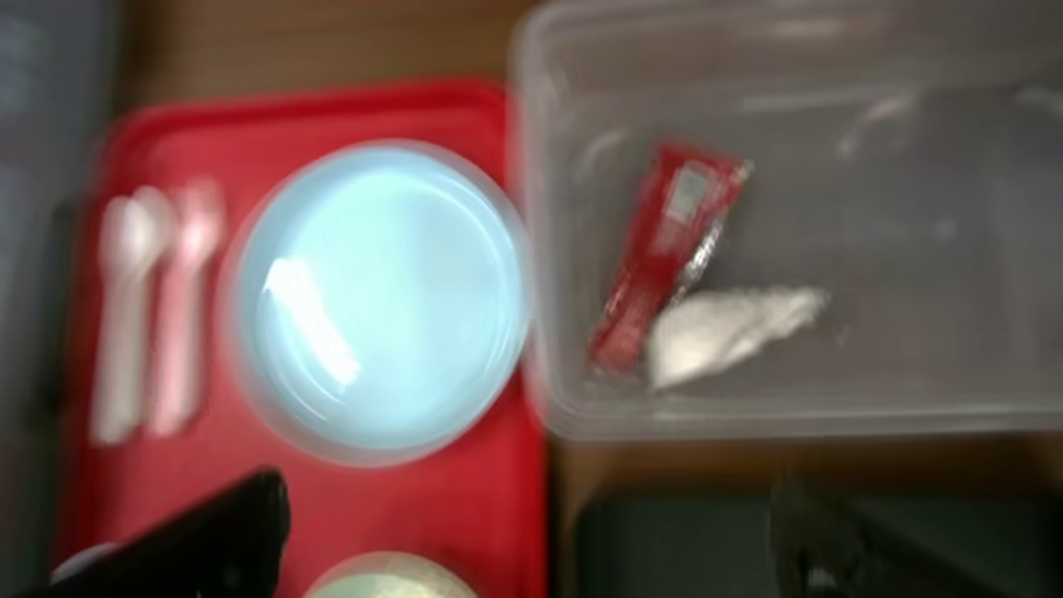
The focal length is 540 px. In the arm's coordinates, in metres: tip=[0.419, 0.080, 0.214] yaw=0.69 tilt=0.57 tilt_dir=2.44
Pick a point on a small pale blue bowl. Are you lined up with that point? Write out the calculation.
Small pale blue bowl: at (377, 314)
Spot straight below the gripper: (571, 409)
Offset right in the picture ≈ -0.121 m
Offset up in the picture ≈ 0.056 m
Picture right, in the arm's axes = (cos(yaw), sin(yaw)) = (cos(0.69), sin(0.69)) = (0.771, 0.637)
Picture up, in the arm's axes = (-sin(yaw), cos(yaw)) = (-0.637, 0.771)
Move = offset right × picture right + offset up × picture up = -0.121 × (0.771, 0.637) + 0.056 × (-0.637, 0.771) = (-0.129, -0.034) m
Goal = tip + move = (0.419, 0.080) + (-0.129, -0.034) = (0.290, 0.046) m
Distance to move = √((-0.129)² + (-0.034)²) = 0.133 m
Lined up (within 0.02 m)? 0.133 ≥ 0.02, so no
